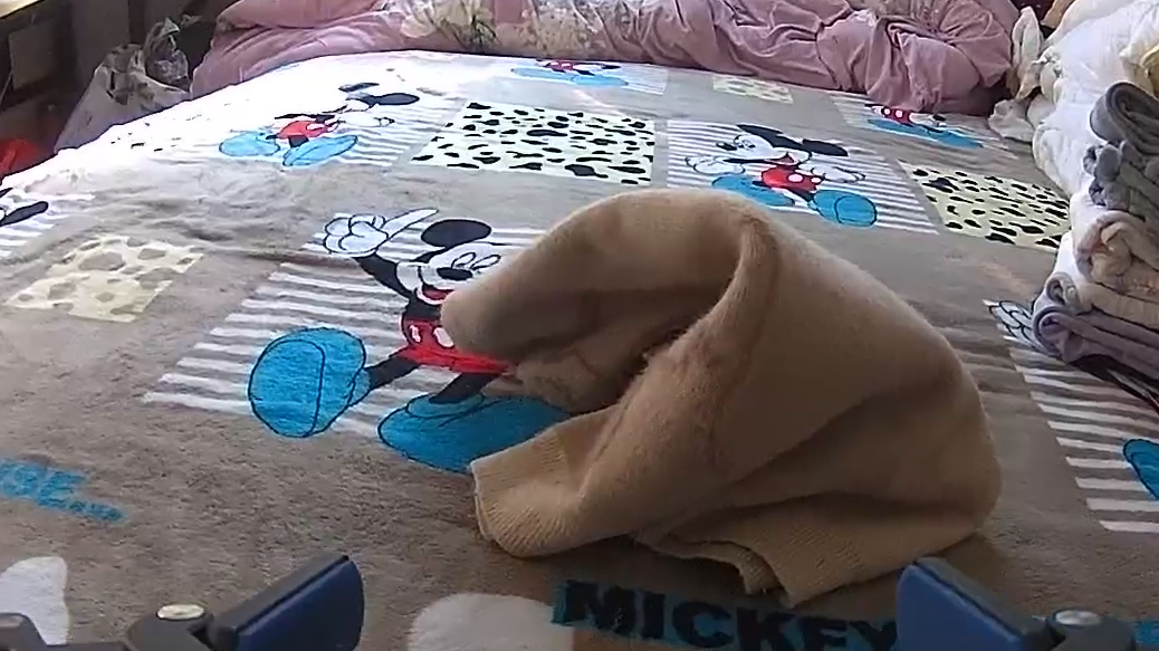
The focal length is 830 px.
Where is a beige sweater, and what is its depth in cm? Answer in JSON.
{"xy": [773, 415], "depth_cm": 34.6}
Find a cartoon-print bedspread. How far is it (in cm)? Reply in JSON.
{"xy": [171, 365], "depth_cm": 47.8}
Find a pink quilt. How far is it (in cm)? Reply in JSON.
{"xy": [903, 28], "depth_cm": 141.5}
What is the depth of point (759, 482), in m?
0.38
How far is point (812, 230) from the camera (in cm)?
78.6
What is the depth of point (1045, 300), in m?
0.64
